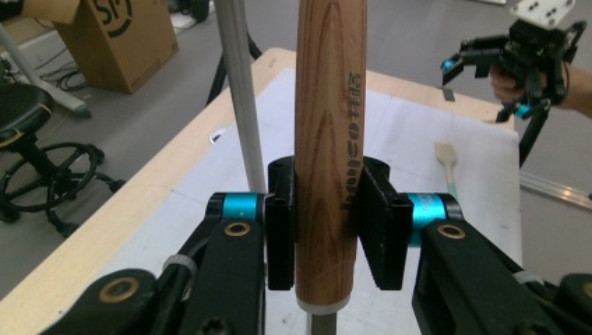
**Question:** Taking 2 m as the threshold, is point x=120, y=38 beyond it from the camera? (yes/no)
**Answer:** No

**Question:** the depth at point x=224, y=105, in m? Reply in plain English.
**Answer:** From the viewpoint of this photo, point x=224, y=105 is 0.640 m away.

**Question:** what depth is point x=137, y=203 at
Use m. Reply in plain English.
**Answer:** The z-distance from the camera to point x=137, y=203 is 0.466 m.

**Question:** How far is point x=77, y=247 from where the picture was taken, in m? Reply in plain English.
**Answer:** Measured from the camera, point x=77, y=247 is 0.415 m away.

